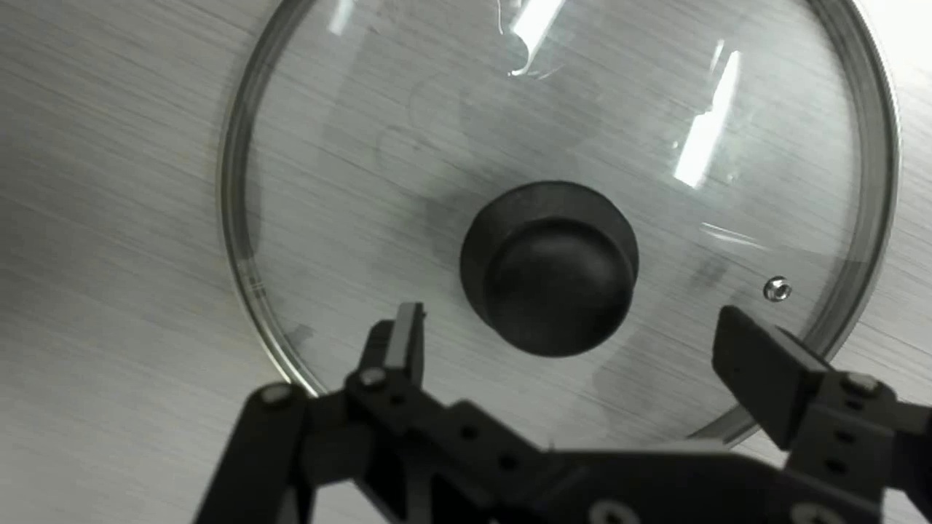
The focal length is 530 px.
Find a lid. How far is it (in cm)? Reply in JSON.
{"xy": [649, 126], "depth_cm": 19.5}
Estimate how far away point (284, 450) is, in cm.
9.3
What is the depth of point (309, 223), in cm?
21.5
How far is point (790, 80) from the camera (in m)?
0.187
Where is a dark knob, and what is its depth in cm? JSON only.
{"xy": [548, 257], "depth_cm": 16.4}
